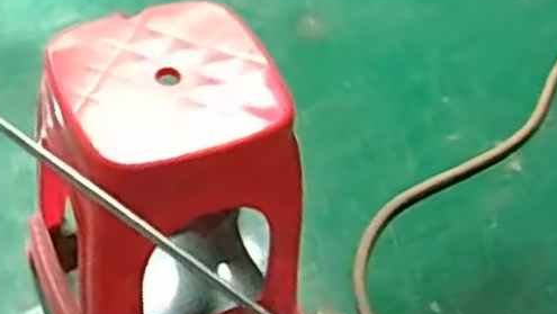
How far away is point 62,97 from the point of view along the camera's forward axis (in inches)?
39.58

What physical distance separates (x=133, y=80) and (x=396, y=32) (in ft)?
3.059

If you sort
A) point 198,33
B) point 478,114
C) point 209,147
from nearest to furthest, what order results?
point 209,147
point 198,33
point 478,114

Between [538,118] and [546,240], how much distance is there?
0.964ft

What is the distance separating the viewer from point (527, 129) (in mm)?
1590

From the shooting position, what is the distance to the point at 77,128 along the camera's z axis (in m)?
0.990

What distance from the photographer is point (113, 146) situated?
97.8 centimetres

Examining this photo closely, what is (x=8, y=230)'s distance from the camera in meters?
1.451

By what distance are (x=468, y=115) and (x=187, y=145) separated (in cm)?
84.8

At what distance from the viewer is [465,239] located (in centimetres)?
140.8

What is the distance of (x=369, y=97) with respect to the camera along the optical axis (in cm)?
158.5

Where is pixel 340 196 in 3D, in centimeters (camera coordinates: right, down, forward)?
(11.1, 7.1, 155.8)

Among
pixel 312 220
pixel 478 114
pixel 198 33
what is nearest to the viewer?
pixel 198 33

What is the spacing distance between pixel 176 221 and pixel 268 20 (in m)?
0.931

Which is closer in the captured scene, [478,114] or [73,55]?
[73,55]

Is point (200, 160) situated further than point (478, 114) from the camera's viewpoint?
No

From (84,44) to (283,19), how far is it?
35.20 inches

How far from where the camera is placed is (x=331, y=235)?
1.529 m

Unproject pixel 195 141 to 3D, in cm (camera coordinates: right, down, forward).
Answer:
(-9.8, -1.8, 99.5)

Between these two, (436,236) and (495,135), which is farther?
(495,135)

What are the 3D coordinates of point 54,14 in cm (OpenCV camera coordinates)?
(-48.6, -31.0, 182.8)

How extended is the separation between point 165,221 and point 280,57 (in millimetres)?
835

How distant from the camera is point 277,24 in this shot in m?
1.903
